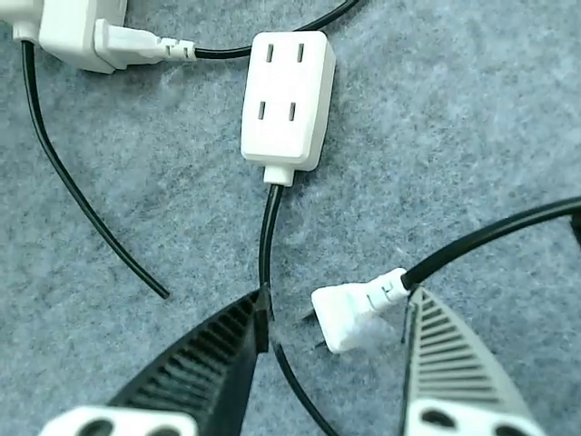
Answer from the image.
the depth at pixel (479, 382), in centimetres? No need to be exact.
8
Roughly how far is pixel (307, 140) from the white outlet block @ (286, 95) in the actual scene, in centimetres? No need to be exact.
2
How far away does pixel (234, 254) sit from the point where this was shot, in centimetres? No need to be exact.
20
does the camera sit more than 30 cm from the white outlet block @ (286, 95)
No.
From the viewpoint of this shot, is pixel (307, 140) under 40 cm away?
Yes.
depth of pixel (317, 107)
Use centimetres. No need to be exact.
17
